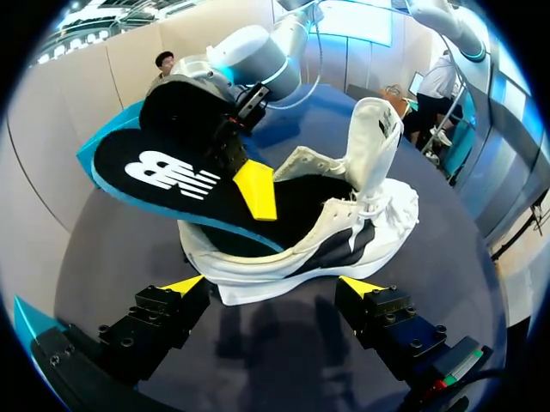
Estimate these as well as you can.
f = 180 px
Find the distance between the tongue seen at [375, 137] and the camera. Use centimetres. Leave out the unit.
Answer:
12.4
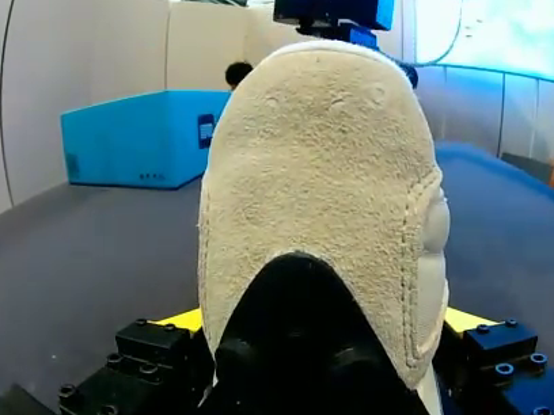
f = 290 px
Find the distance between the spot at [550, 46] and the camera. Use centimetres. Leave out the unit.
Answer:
92.3
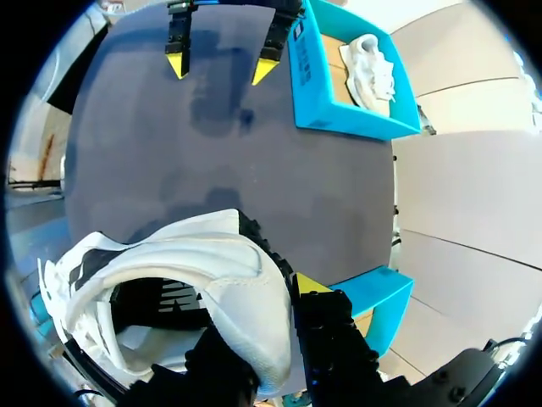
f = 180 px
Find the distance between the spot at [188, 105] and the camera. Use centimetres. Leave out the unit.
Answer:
28.7
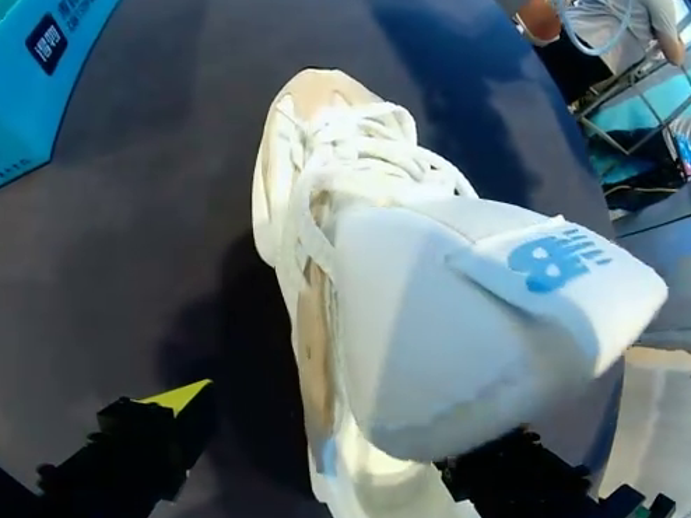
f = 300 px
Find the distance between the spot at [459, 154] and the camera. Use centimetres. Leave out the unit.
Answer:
23.3
